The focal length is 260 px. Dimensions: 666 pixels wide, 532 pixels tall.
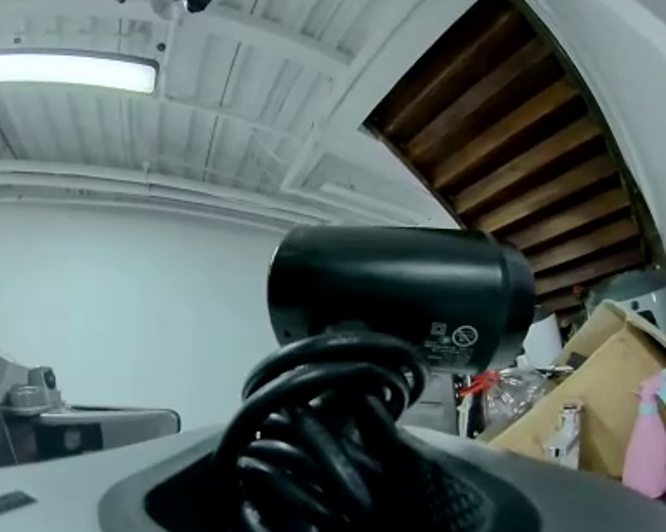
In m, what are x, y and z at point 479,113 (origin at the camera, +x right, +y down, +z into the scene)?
(0.924, -0.985, 1.461)

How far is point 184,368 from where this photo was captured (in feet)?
5.859

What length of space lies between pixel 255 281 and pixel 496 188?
84.40 inches

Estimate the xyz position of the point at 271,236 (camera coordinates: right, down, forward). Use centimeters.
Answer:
(-63.5, -31.3, 267.9)

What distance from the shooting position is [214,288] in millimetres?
2168

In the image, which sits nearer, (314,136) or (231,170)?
(314,136)

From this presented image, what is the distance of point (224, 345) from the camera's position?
203.0cm

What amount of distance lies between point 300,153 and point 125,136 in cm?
143.2

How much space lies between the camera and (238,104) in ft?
5.550

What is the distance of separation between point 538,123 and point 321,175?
5.573ft

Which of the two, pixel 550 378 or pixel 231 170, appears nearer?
pixel 550 378

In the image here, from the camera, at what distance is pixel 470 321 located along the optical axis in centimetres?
10.0

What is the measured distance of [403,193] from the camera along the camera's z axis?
8.631 ft

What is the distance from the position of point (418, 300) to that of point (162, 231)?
2534mm

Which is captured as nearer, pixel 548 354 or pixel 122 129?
pixel 548 354

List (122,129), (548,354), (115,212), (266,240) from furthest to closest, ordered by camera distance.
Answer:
(266,240) > (115,212) > (122,129) > (548,354)

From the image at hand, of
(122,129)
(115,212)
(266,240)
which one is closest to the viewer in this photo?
(122,129)

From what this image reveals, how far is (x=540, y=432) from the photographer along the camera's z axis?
40.5 cm

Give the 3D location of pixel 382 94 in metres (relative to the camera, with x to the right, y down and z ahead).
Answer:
(0.306, -1.057, 1.482)

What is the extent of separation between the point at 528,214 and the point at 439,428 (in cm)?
171.8

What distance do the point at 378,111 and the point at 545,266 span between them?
72.30 inches

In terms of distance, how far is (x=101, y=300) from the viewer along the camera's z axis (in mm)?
1605

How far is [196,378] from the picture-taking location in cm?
180.3
